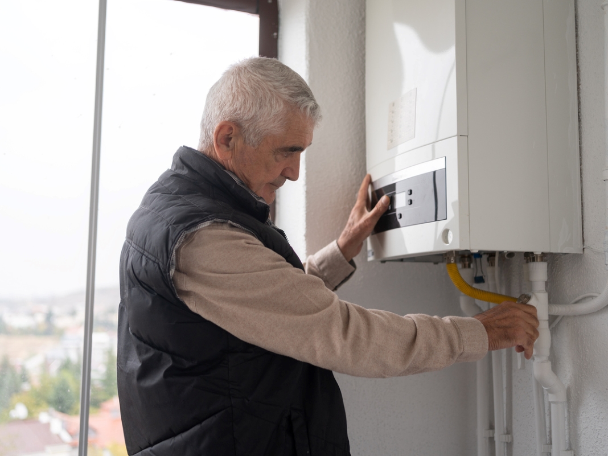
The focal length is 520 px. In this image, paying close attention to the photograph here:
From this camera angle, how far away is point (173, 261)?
788 mm

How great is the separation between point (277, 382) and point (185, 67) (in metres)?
0.96

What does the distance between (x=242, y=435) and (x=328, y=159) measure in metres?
0.77

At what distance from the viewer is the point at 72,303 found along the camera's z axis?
1296 mm

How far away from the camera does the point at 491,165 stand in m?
0.99

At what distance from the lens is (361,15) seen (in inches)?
56.7

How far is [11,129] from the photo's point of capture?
1.27m

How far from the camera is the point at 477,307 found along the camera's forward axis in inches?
51.7

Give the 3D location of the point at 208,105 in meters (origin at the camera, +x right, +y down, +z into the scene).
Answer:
(-0.18, -0.23, 0.98)

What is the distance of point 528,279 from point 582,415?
0.98 feet

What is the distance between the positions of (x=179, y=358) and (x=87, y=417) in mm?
603

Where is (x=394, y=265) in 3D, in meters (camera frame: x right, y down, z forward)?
(0.25, 0.10, 1.41)

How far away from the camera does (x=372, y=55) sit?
52.0 inches

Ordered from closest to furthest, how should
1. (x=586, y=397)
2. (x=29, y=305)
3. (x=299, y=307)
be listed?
(x=299, y=307)
(x=586, y=397)
(x=29, y=305)

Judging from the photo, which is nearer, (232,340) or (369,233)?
(232,340)

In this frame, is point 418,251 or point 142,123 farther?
point 142,123

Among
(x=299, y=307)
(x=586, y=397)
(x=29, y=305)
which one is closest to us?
(x=299, y=307)

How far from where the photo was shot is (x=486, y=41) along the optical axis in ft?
3.32

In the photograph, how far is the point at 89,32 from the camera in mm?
1348

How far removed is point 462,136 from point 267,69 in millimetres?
382

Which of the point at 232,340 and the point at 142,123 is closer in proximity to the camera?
the point at 232,340

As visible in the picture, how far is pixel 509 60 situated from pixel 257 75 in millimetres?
502

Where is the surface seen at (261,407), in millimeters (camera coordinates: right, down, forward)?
(-70, 291, 841)
